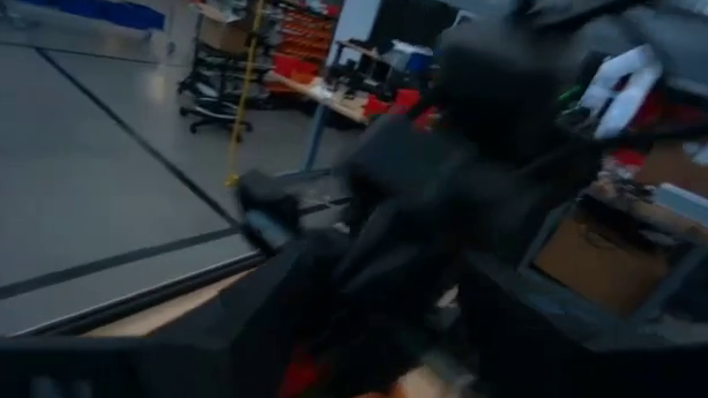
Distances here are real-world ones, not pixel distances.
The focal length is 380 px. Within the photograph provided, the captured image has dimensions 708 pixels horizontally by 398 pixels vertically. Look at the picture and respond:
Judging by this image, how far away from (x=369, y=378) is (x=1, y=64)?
4.682 meters

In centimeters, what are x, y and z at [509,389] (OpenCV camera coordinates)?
(3.4, 4.2, 8.0)

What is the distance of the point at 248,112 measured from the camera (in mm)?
4489

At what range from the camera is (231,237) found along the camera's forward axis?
2275 millimetres

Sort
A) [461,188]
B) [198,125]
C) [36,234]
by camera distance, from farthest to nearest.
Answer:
[198,125] > [36,234] > [461,188]

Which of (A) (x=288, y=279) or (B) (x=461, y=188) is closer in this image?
(A) (x=288, y=279)

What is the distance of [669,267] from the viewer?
6.520 feet

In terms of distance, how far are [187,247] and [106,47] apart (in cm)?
409.1

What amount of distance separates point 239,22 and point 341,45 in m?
2.207

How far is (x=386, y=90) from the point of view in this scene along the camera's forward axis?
9.163ft

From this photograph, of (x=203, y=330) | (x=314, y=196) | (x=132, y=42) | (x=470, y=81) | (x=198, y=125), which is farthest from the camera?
(x=132, y=42)

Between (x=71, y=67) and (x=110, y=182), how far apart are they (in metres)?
2.381

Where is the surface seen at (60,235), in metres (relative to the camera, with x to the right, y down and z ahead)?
(-1.459, 0.183, 1.831)

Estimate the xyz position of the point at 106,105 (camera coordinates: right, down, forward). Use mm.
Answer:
(-2222, -841, 3336)

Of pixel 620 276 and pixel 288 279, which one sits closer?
pixel 288 279

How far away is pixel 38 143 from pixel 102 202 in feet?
2.613

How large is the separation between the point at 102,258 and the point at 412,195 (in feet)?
6.797

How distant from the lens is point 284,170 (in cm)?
340.0

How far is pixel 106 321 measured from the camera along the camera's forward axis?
20.21 inches

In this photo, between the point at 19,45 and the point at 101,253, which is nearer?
the point at 101,253

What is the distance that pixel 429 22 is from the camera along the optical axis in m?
4.874

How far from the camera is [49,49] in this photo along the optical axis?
402.3 centimetres

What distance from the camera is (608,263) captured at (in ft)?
6.618
